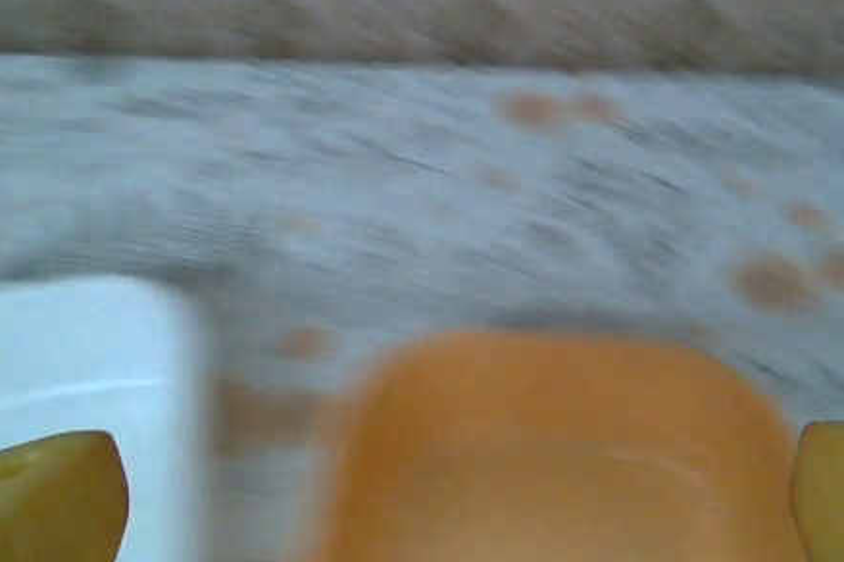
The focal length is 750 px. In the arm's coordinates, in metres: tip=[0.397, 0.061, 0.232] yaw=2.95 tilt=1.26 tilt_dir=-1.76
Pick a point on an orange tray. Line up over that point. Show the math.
Orange tray: pixel (558, 509)
Spot straight below the gripper: below the image
Offset right in the image ≈ 0.034 m
Offset up in the image ≈ 0.084 m
Image right, in the arm's axes = (cos(yaw), sin(yaw)) = (cos(2.95), sin(2.95)) = (-0.982, 0.190)
Image up, in the arm's axes = (-sin(yaw), cos(yaw)) = (-0.190, -0.982)
Move = offset right × image right + offset up × image up = 0.034 × (-0.982, 0.190) + 0.084 × (-0.190, -0.982) = (-0.049, -0.076) m
Target = tip + move = (0.397, 0.061) + (-0.049, -0.076) = (0.348, -0.015) m
Length of the move = √((-0.049)² + (-0.076)²) = 0.090 m
Lined up to begin with (within 0.02 m)? 0.090 ≥ 0.02, so no
